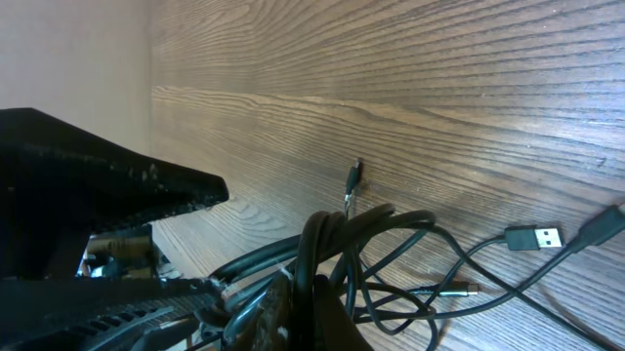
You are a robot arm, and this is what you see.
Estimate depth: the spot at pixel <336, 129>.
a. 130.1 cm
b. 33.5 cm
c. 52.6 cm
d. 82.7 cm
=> b. 33.5 cm
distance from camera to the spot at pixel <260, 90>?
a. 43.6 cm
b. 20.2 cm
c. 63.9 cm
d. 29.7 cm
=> a. 43.6 cm
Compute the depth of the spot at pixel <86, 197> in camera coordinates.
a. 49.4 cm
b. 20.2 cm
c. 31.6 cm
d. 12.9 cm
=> d. 12.9 cm
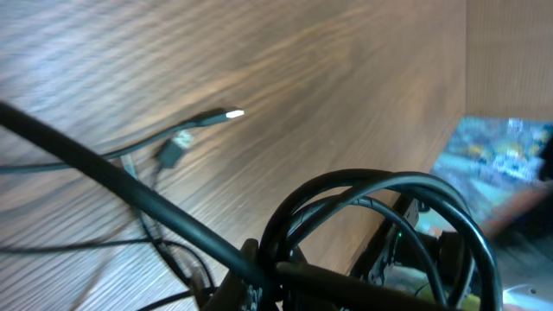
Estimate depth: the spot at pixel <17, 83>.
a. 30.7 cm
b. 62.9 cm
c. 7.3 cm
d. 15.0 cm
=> d. 15.0 cm
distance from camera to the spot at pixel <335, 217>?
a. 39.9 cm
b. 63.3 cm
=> a. 39.9 cm
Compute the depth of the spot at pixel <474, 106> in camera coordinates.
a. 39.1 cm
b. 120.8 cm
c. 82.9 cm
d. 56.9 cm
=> c. 82.9 cm
